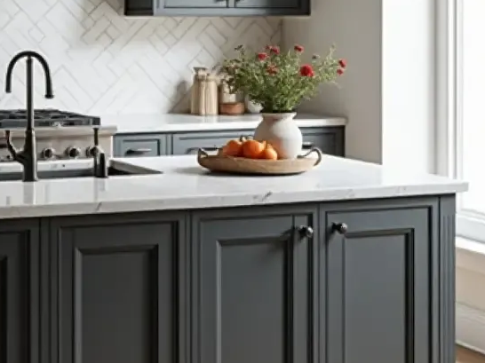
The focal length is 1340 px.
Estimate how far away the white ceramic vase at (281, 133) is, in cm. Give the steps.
Edges: (253, 135), (302, 135)
Physical size ≈ 15.5 cm
Size in the image = 302 − 253 = 49 px
Distance from the camera = focal length × physical size / size in the image = 1340 × 15.5 / 49 = 423.9 cm
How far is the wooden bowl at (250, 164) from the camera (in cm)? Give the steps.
Edges: (197, 163), (321, 161)
Physical size ≈ 39.1 cm
Size in the image = √((321 − 197)² + (163 − 161)²) = 124 px
Distance from the camera = focal length × physical size / size in the image = 1340 × 39.1 / 124 = 422.5 cm
